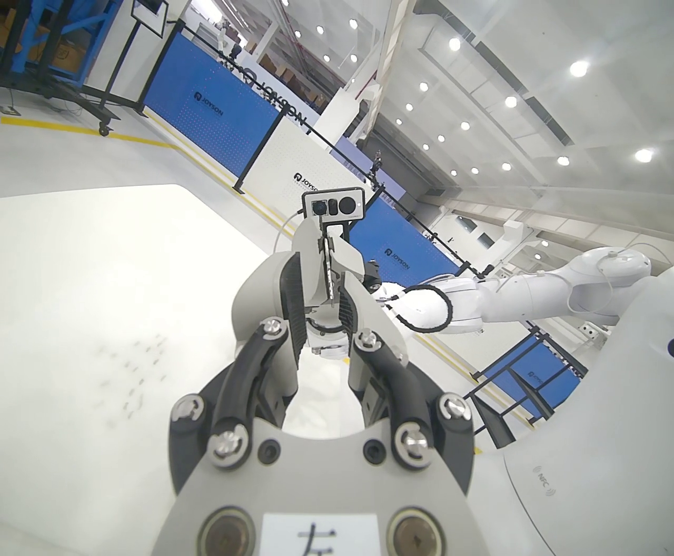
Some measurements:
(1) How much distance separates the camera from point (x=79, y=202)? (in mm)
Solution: roughly 375 mm
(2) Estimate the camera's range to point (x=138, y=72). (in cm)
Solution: roughly 253.2 cm
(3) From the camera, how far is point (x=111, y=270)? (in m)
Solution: roughly 0.331 m
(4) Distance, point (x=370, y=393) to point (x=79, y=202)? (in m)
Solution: roughly 0.528 m
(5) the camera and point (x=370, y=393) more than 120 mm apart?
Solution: no
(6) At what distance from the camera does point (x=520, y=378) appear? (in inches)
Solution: roughly 67.8 in
